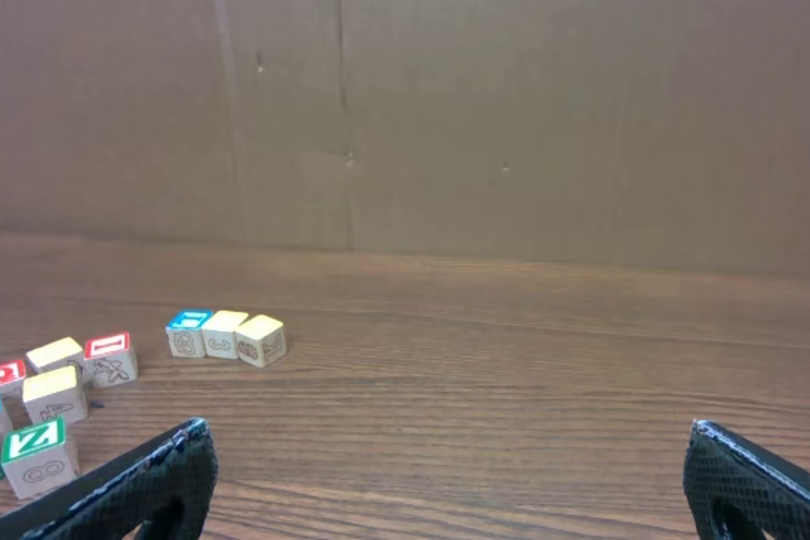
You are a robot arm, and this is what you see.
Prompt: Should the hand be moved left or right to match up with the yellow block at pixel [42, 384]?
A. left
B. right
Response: A

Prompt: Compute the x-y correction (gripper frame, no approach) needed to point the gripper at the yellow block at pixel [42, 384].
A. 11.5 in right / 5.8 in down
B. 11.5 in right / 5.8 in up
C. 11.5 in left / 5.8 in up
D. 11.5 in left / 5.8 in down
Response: D

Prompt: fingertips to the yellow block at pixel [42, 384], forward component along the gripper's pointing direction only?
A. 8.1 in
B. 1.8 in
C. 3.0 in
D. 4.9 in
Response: A

